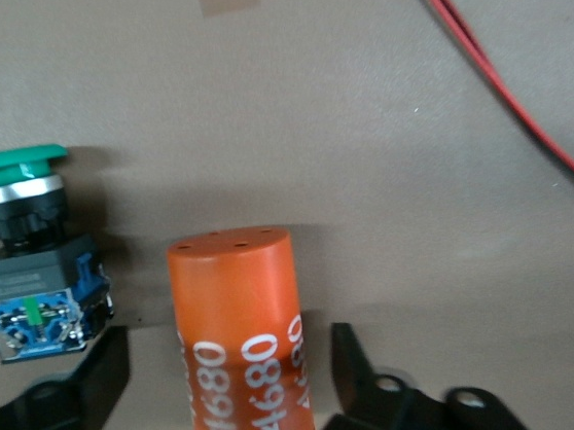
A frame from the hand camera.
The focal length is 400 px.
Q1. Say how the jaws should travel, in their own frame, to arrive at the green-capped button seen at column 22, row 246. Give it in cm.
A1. 7.7 cm to the left, 4.2 cm up, 1.4 cm back

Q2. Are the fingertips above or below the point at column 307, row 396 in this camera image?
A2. above

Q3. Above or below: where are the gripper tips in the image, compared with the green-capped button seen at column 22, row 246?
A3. below

